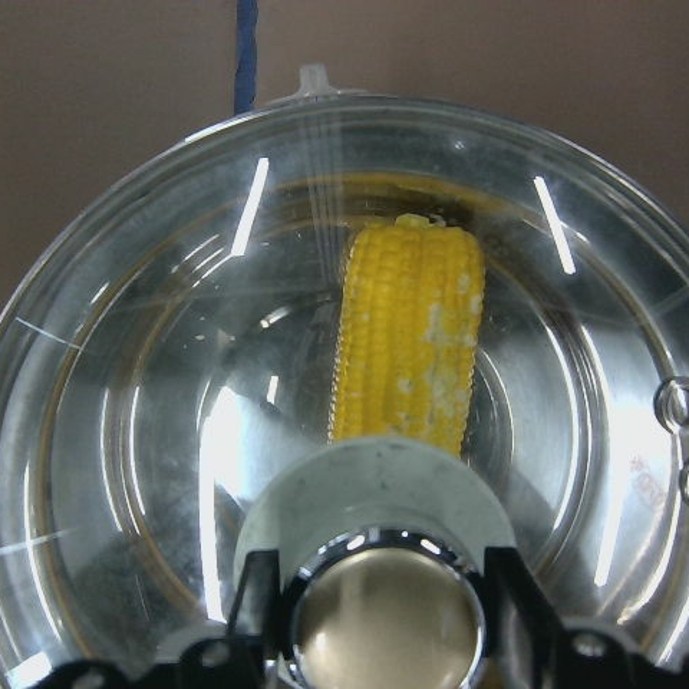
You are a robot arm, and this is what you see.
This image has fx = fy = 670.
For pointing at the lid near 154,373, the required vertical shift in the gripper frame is up.
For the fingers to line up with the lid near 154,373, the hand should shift 8.3 centimeters left.
